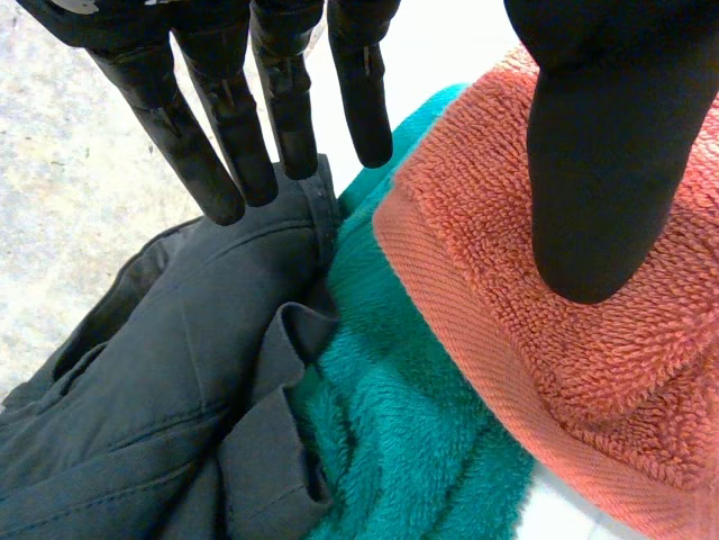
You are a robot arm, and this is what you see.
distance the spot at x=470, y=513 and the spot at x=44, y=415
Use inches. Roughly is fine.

about 6 inches

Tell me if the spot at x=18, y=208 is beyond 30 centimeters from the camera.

yes

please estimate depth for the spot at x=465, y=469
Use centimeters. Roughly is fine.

about 12 centimeters

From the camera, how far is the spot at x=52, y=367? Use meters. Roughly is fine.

about 0.26 meters

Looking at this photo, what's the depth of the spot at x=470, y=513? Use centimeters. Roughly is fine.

about 12 centimeters

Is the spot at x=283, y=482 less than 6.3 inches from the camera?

yes

